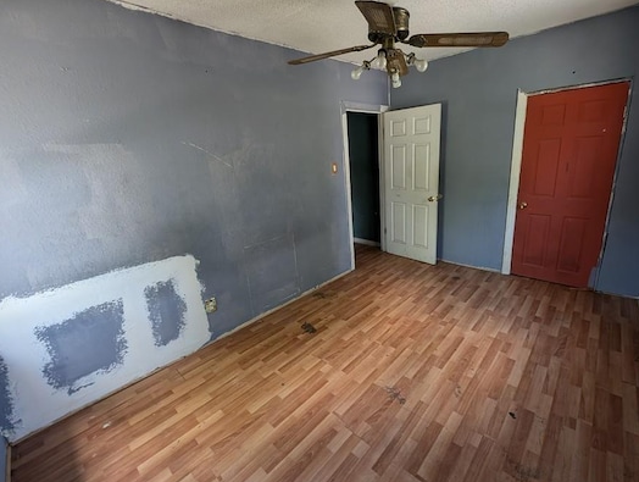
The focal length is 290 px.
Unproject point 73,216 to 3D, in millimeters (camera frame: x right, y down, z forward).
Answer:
(-1393, -145, 1777)

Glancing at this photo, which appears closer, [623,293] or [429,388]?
[429,388]

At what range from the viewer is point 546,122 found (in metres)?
2.52

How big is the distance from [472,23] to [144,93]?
2472mm

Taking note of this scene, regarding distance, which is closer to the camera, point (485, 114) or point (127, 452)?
point (127, 452)

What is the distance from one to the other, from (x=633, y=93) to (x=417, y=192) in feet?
6.43

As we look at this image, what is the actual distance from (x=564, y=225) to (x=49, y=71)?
399 cm

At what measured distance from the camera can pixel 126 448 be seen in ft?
5.44

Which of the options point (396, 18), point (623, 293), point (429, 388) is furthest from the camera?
point (623, 293)

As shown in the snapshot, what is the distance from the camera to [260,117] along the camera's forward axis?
2.47 meters

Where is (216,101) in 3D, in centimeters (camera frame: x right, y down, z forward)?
(-76, -105, 222)

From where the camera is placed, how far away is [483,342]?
2.11 meters

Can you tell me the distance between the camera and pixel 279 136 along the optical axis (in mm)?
2630

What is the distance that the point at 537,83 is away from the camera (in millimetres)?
2487

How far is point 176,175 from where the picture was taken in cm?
210

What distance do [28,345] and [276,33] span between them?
2.60m

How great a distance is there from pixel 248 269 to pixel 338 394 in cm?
128

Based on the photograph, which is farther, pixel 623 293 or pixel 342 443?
pixel 623 293

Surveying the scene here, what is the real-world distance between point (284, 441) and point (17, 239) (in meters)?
1.76

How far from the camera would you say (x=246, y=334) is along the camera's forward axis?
100 inches

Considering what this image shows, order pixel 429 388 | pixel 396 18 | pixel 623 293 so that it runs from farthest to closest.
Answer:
pixel 623 293
pixel 429 388
pixel 396 18

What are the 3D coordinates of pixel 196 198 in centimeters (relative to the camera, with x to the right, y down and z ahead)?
(-89, -32, 222)

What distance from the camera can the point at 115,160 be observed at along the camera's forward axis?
1.86m
